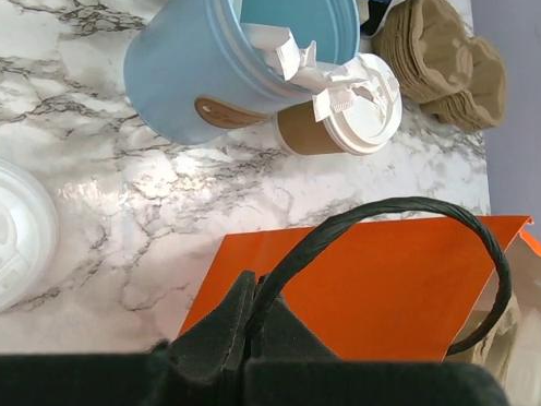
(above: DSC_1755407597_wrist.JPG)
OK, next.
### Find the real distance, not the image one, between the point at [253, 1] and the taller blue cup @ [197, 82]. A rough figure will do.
92 millimetres.

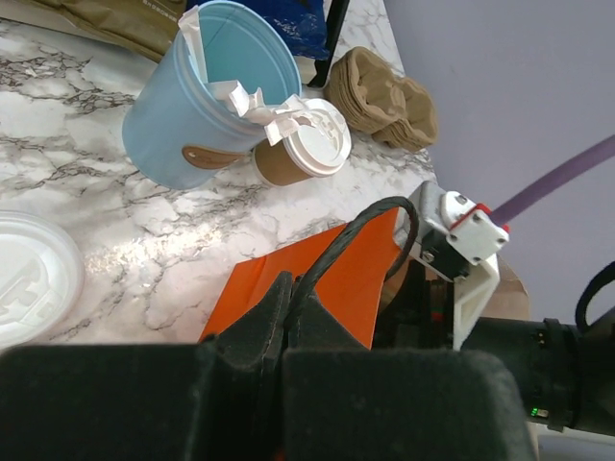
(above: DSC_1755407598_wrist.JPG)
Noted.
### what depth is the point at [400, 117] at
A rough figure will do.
565 millimetres.

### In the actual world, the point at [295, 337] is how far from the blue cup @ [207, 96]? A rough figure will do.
227 millimetres.

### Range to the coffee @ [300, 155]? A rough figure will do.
395 millimetres.

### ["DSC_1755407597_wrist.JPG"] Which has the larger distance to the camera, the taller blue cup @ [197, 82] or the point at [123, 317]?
The point at [123, 317].

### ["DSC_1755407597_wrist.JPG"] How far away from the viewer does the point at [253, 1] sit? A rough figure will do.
325 millimetres.

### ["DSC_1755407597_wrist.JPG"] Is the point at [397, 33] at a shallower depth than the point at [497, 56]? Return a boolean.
True

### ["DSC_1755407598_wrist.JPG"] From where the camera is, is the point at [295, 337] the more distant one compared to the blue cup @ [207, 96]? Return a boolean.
False

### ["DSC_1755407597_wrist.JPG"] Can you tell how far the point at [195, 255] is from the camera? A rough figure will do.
372 millimetres.

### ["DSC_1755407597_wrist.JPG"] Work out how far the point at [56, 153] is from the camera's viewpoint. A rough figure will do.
313 millimetres.

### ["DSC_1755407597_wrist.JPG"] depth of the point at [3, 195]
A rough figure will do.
251 millimetres.

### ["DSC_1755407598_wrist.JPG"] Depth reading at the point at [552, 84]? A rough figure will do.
628 millimetres.

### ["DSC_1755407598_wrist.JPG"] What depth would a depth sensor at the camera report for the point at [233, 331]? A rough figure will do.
89 millimetres.

